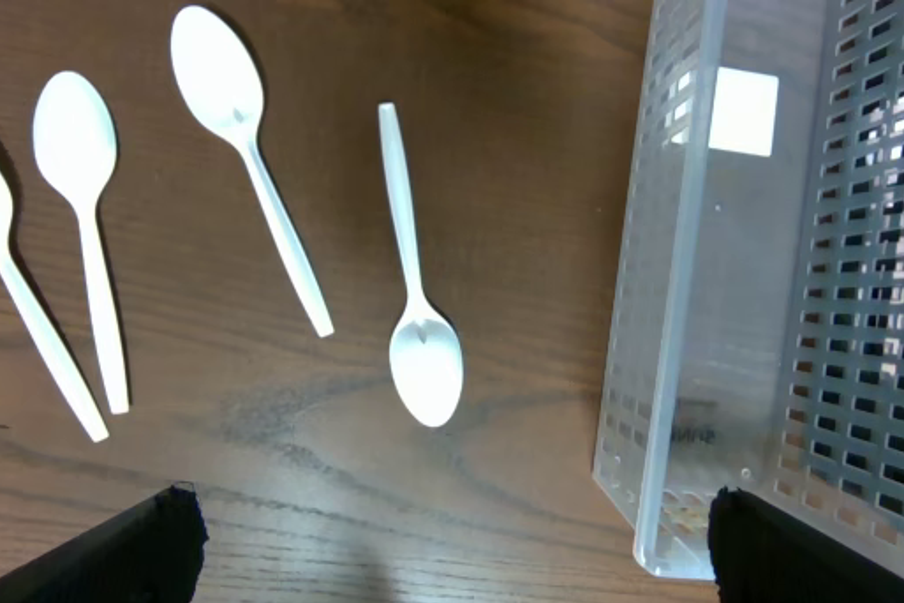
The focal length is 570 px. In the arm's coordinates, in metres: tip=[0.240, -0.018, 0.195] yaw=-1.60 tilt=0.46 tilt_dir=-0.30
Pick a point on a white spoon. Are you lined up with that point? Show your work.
White spoon: at (423, 341)
Going straight down, the gripper lands at: (396, 378)
Error right in the image ≈ 0.014 m
Error up in the image ≈ 0.019 m
Image right, in the arm's axes = (cos(yaw), sin(yaw)) = (cos(-1.60), sin(-1.60)) = (-0.029, -1.000)
Image up, in the arm's axes = (-sin(yaw), cos(yaw)) = (1.000, -0.029)
Move = error right · image right + error up · image up = 0.014 · (-0.029, -1.000) + 0.019 · (1.000, -0.029) = (0.019, -0.015) m
New position = tip + move = (0.240, -0.018) + (0.019, -0.015) = (0.259, -0.033) m
Distance to move = √(0.019² + (-0.015)²) = 0.024 m
Lined up (within 0.02 m)? 0.024 ≥ 0.02, so no
